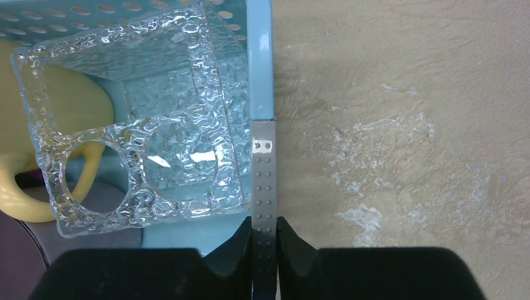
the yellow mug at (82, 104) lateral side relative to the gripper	Left
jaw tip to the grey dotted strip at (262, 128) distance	5.5 cm
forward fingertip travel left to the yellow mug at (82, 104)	6.4 cm
